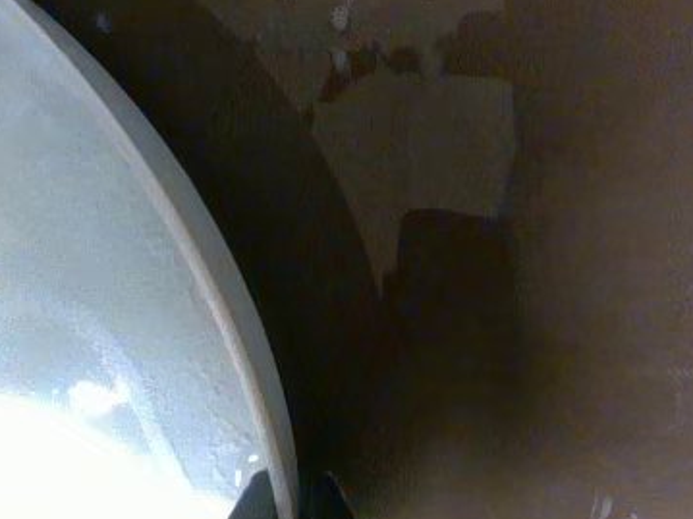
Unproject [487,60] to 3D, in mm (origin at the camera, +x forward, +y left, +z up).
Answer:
(73, -16, 22)

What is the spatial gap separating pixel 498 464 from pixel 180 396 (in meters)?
0.05

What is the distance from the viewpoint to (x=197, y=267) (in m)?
0.09

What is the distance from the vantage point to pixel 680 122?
0.07 m

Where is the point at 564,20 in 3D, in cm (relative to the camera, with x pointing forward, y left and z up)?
(6.9, -2.3, 2.5)

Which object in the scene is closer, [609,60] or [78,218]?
[609,60]

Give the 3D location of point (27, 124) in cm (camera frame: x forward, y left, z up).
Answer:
(9.2, 4.9, 2.1)

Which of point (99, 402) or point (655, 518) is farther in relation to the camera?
point (99, 402)

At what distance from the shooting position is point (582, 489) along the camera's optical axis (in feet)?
0.27

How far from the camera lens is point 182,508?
10.4 centimetres

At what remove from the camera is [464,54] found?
0.240 ft

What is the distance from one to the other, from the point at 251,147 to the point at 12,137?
1.60 inches

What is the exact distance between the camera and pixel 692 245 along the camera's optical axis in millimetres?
72

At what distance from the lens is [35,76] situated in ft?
0.29

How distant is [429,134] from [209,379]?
4.9 centimetres

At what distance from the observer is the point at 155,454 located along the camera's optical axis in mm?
102

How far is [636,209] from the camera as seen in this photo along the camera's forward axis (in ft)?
0.24

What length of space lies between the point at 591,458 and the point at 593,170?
0.04m

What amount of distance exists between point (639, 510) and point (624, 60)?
0.06 m

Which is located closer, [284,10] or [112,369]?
[284,10]
